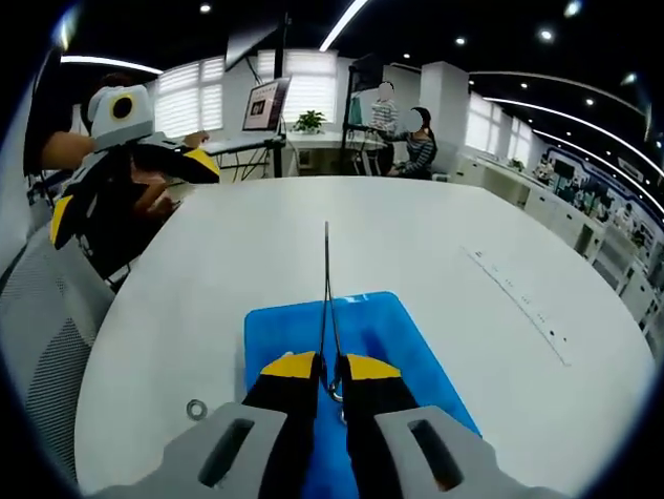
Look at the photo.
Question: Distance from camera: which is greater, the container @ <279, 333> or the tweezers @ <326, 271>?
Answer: the tweezers

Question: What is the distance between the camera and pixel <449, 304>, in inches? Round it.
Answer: 9 inches

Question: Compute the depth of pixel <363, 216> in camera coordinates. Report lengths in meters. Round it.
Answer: 0.43 meters

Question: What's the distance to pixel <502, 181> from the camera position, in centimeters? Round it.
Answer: 231 centimeters

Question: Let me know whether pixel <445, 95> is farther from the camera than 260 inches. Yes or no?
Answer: no

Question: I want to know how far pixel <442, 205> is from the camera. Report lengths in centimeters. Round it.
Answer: 55 centimeters

